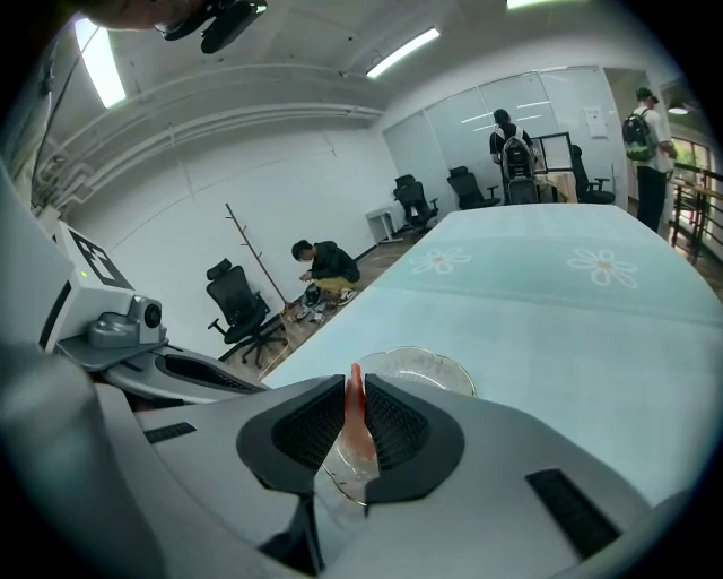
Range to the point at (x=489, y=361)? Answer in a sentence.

I'd say 0.5 ft.

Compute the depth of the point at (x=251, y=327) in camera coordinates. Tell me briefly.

About 4.8 ft from the camera.

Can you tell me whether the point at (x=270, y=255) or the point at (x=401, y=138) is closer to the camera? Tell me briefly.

Looks like the point at (x=270, y=255).

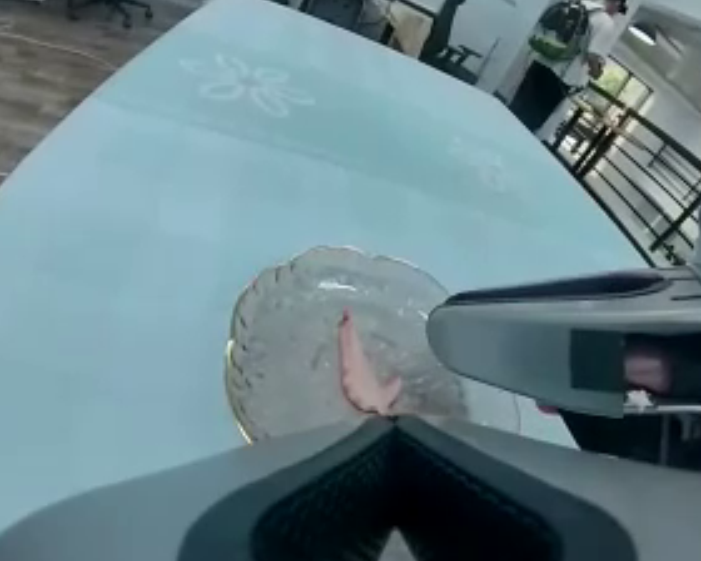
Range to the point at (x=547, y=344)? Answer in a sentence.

I'd say 0.4 ft.

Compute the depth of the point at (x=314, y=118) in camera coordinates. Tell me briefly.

About 1.4 ft from the camera.

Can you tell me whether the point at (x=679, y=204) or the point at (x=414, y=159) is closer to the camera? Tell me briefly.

Looks like the point at (x=414, y=159).

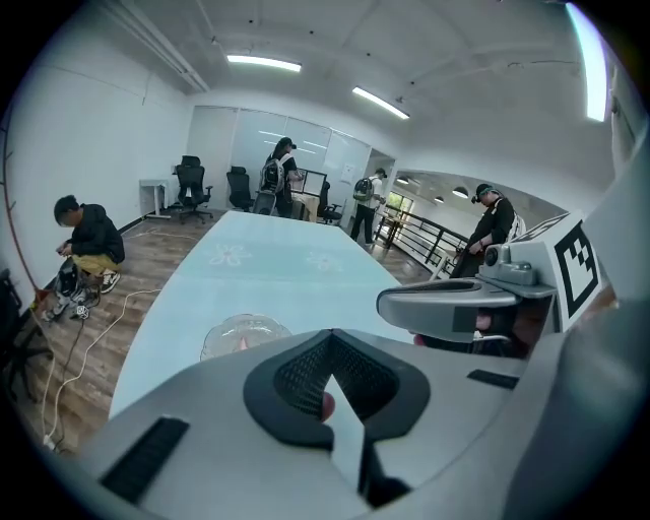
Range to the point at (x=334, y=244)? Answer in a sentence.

I'd say 2.6 ft.

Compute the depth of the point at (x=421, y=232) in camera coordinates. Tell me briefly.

About 12.0 ft from the camera.

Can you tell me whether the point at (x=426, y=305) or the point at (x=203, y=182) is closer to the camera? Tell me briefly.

Looks like the point at (x=426, y=305).

